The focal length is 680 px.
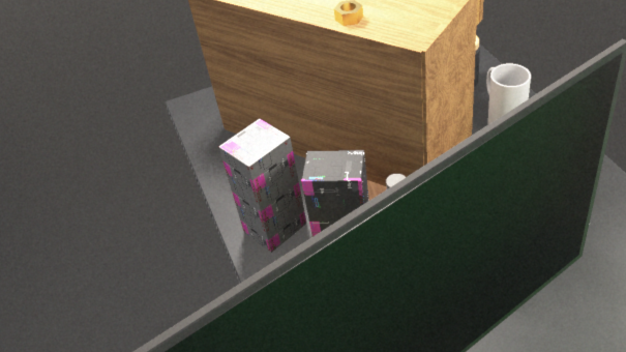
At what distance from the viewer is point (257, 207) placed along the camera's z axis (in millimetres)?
1062

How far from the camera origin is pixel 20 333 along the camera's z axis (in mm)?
2152

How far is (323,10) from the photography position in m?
1.068

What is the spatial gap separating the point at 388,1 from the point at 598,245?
509 mm

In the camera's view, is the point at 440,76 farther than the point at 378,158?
No

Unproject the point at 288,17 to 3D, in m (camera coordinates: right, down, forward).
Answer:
(-0.039, -0.249, 1.067)

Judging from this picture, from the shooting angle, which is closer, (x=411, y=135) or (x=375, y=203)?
(x=375, y=203)

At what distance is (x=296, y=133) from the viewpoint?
124.8cm

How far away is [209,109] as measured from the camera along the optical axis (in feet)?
4.685

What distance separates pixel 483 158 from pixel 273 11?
1.903 ft

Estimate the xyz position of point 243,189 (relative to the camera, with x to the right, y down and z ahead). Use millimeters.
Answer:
(-106, 21, 1061)

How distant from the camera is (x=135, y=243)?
2.354 m

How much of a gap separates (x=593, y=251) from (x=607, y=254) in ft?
0.071

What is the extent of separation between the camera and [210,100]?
4.751ft

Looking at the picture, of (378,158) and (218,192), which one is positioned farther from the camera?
(218,192)

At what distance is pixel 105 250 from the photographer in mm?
2352

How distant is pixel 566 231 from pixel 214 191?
65.6cm
